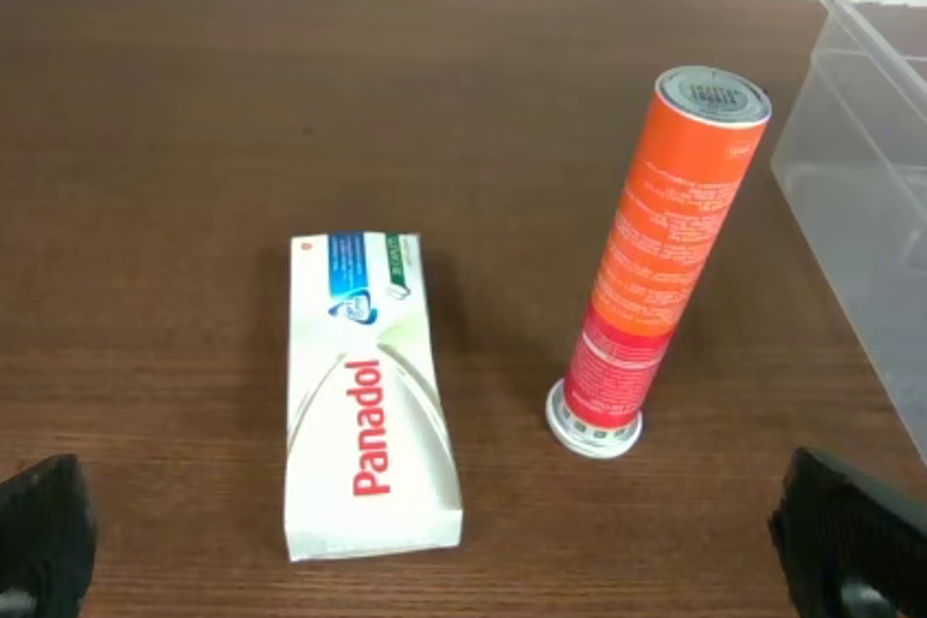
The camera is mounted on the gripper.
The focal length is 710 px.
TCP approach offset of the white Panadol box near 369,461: 4 in
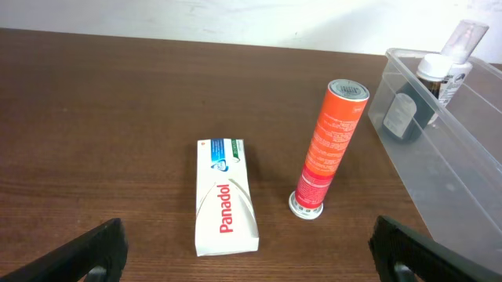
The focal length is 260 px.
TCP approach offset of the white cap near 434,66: 10 in
